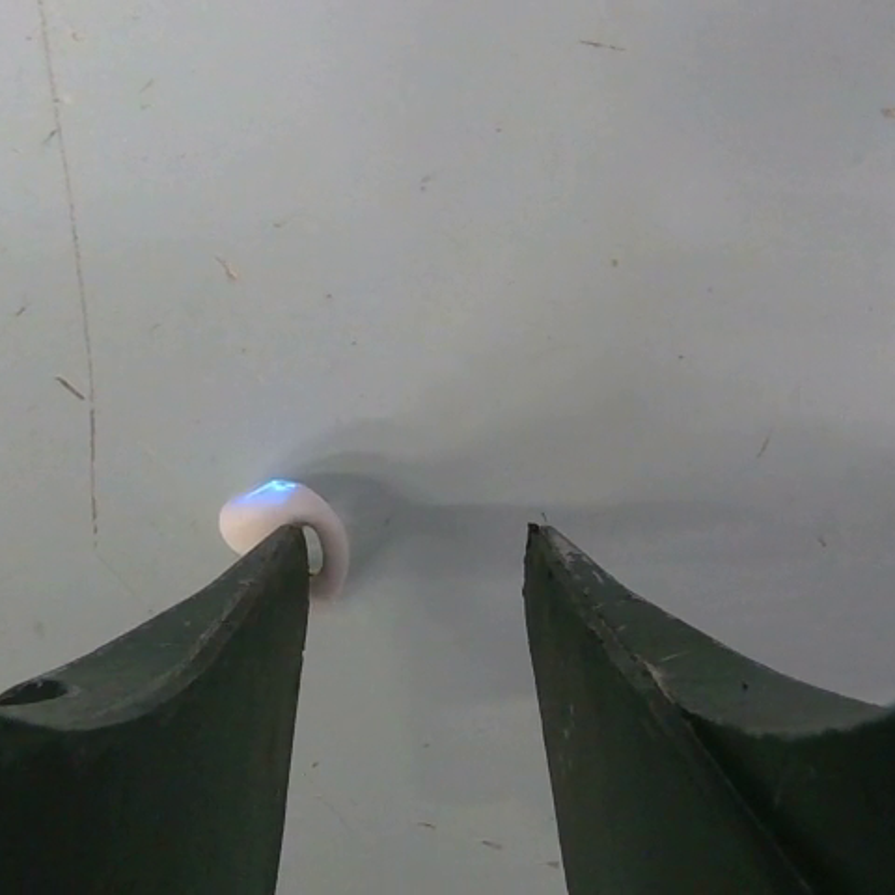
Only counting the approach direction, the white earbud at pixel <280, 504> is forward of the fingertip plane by 10 millimeters.
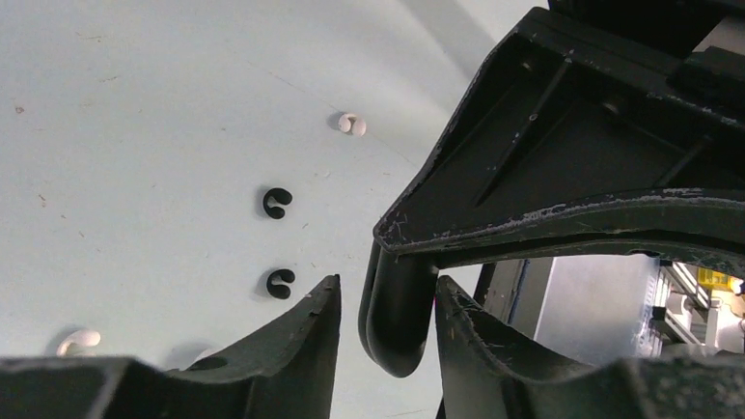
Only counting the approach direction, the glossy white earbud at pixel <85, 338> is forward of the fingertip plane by 43 millimeters.
